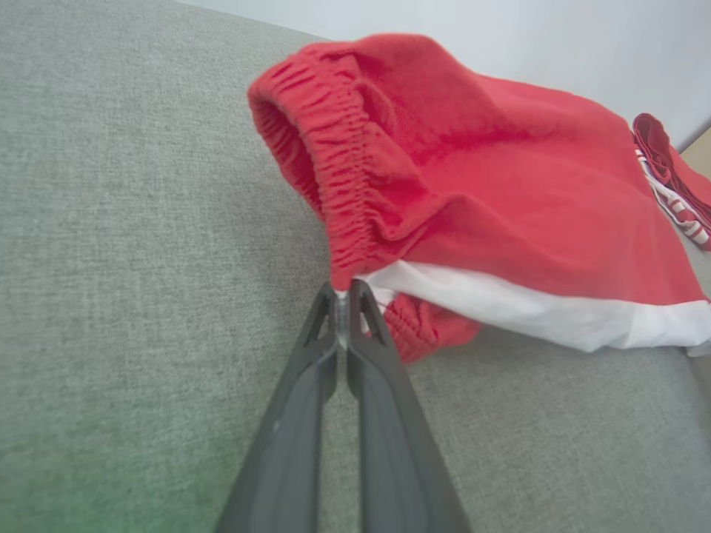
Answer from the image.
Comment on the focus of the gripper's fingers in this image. The gripper's fingers look blurry, especially toward the bottom of the image.
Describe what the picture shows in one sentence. A dark gripper reaches the gathered edge of a red and white piece of fabric lying on a grey textured surface, with more red and white fabric at the right edge.
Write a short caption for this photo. Gripper at red and white fabric
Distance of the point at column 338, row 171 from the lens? 0.102 metres
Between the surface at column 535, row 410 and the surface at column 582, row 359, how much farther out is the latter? 0.031 metres
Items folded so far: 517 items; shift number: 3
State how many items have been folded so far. So far, 517 items have been folded.
